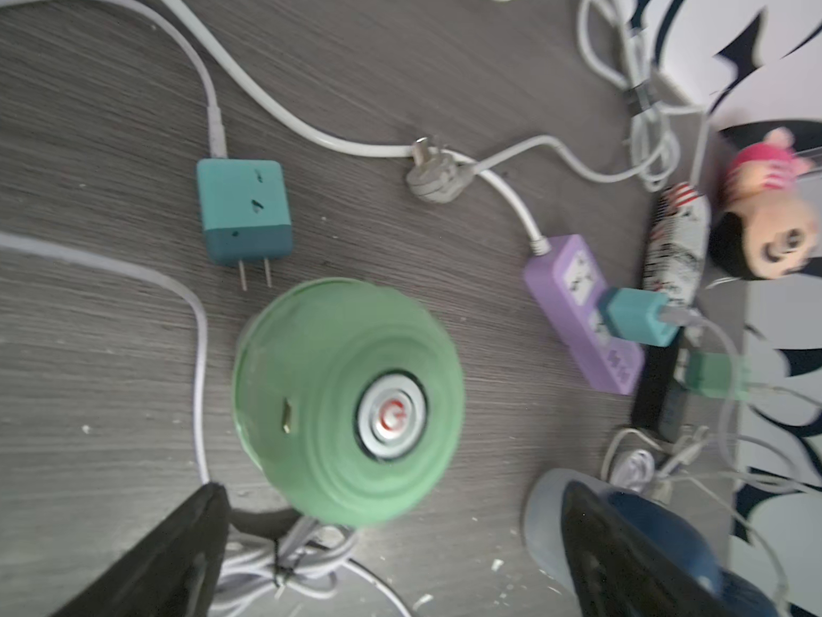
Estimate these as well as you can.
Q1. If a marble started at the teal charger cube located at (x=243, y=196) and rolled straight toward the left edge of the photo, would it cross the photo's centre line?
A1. no

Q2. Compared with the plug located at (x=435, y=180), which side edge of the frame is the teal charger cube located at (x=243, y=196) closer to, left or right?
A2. left

